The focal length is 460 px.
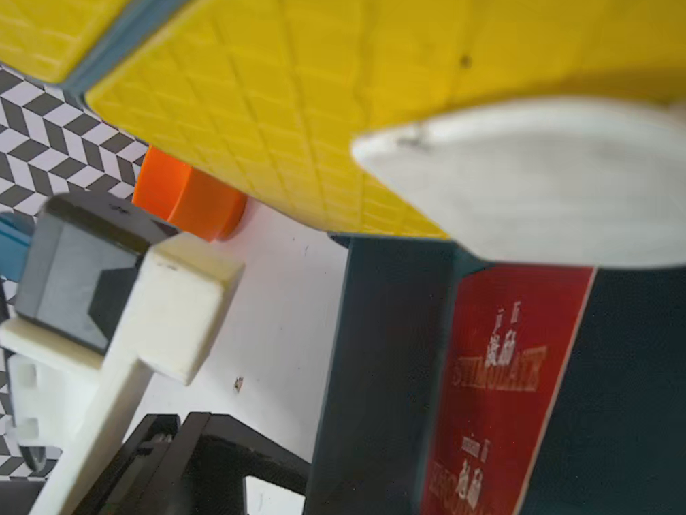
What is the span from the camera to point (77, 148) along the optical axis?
541 mm

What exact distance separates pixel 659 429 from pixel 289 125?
0.136 meters

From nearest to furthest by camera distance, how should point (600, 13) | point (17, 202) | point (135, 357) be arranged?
1. point (600, 13)
2. point (135, 357)
3. point (17, 202)

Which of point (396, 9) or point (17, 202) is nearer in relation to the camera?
point (396, 9)

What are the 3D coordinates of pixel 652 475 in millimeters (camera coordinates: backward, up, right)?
(-135, -59, 88)

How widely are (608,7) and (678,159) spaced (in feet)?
0.050

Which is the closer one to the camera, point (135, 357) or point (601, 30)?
point (601, 30)

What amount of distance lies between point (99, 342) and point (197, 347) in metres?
0.028

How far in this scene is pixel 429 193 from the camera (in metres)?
0.064

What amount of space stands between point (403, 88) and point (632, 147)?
0.023 m

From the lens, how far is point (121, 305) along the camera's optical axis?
0.108 m

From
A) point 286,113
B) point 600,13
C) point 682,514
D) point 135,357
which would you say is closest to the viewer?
point 600,13

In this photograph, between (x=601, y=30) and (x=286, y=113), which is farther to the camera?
(x=286, y=113)

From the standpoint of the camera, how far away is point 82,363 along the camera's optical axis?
108 mm

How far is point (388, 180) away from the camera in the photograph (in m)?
0.065

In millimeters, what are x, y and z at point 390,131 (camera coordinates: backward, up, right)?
(-61, 14, 6)

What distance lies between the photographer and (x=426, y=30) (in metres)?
0.048

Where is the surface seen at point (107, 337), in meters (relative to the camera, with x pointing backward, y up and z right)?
(-0.109, -0.019, -0.060)

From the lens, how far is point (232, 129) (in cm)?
8.0

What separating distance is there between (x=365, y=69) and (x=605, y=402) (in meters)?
0.138

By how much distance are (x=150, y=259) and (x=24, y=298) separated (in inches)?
1.54

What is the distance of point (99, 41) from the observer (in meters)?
0.067

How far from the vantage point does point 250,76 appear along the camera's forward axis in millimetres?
63
